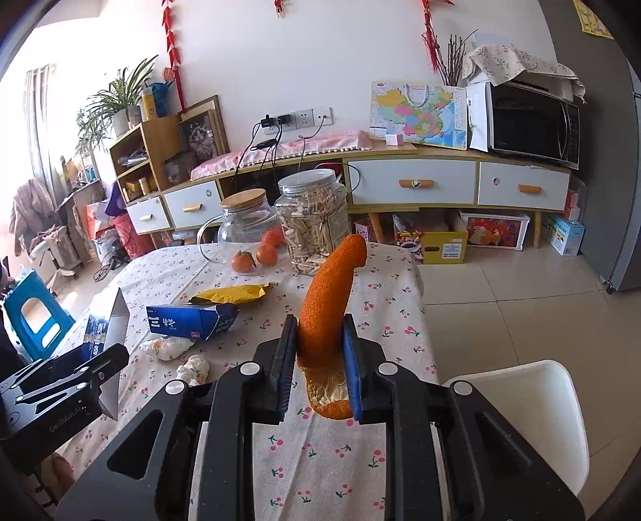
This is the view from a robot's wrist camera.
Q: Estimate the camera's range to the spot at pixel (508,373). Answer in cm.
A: 22.9cm or so.
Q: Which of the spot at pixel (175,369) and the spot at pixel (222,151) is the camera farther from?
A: The spot at pixel (222,151) is deeper.
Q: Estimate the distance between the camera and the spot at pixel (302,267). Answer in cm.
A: The depth is 39.8cm.
